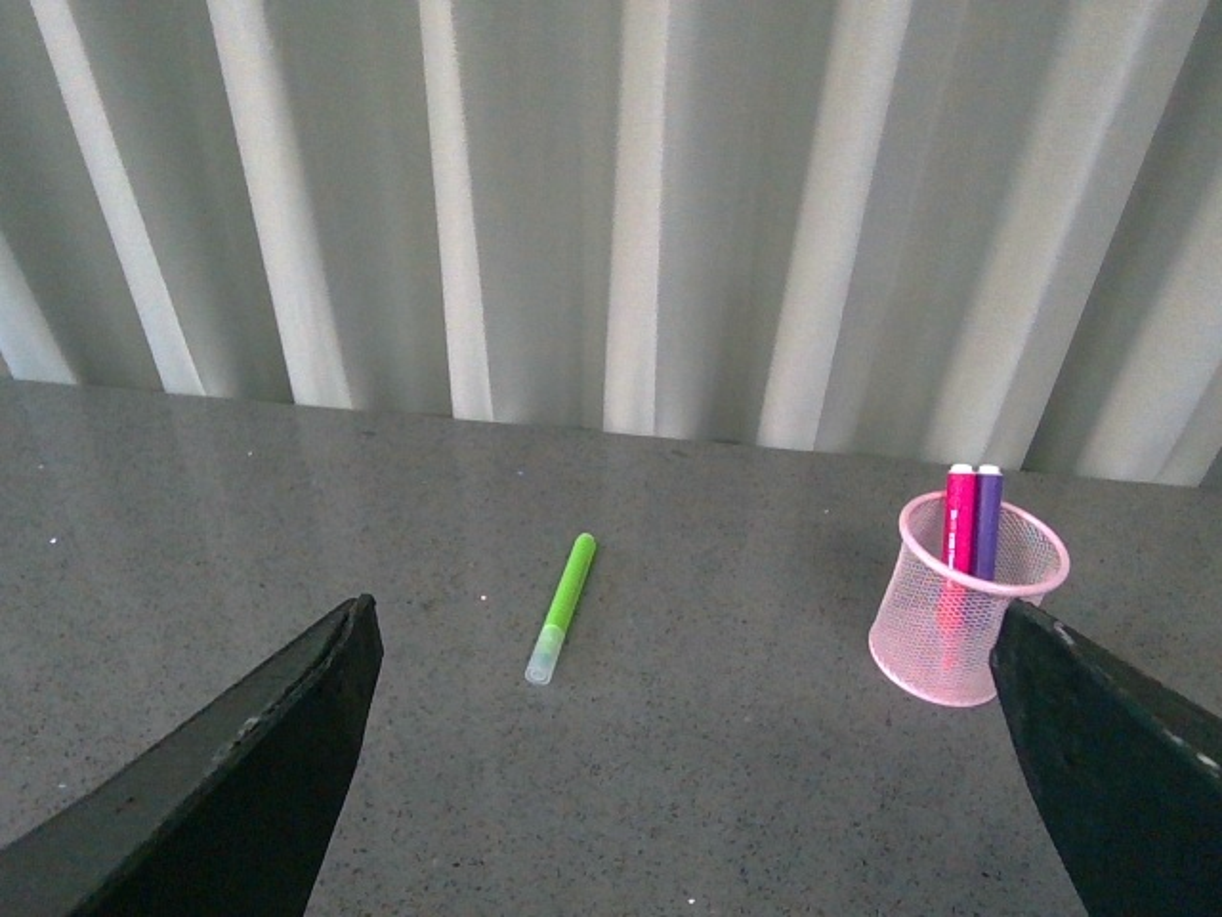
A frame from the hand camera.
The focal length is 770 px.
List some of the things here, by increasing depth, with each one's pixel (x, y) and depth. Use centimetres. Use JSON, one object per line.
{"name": "pink mesh cup", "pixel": [934, 631], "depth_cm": 43.2}
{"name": "pink marker", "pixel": [959, 511], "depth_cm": 43.9}
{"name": "purple marker", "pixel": [990, 478], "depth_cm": 45.4}
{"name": "green marker", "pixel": [543, 661], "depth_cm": 45.7}
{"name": "white curtain", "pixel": [934, 230], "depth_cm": 61.6}

